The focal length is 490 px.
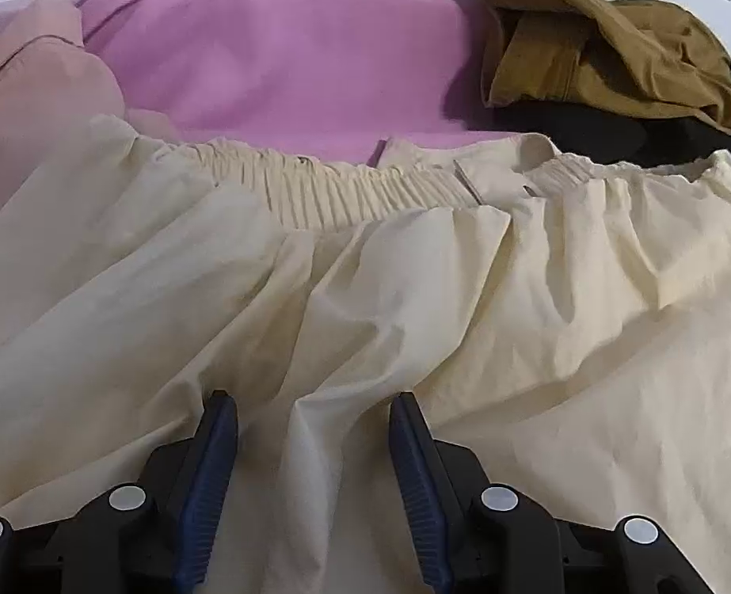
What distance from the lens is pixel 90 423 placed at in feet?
0.325

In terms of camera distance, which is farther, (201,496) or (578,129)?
(578,129)

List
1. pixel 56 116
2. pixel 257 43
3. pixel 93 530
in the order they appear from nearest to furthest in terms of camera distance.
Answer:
pixel 93 530 < pixel 56 116 < pixel 257 43

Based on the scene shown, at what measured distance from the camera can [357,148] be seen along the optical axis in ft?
1.123

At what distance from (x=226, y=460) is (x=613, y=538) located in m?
0.078

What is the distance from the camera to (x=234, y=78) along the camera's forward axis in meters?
0.300

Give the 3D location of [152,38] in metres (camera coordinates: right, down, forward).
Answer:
(-0.131, -0.165, 0.259)

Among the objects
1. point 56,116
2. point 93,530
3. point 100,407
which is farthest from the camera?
point 56,116

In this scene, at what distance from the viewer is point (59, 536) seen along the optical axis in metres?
0.063

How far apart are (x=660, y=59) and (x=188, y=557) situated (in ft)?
1.286

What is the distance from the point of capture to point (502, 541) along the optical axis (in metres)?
0.069

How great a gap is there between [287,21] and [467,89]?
16.6 centimetres

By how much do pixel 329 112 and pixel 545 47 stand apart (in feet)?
0.552

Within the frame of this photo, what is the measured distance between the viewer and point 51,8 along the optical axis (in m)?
0.196

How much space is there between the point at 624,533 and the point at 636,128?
0.339 metres

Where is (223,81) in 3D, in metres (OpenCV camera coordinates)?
(-0.093, -0.145, 0.298)

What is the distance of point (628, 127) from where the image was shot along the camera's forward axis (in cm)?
31.5

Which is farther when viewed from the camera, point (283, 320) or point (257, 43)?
point (257, 43)

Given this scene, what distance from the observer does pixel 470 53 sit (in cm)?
35.9

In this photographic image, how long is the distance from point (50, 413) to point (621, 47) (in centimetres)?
36.1

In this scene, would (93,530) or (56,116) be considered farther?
(56,116)

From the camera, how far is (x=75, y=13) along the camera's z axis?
21.2 cm

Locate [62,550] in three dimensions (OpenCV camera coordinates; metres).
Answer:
(-0.048, 0.041, 0.060)
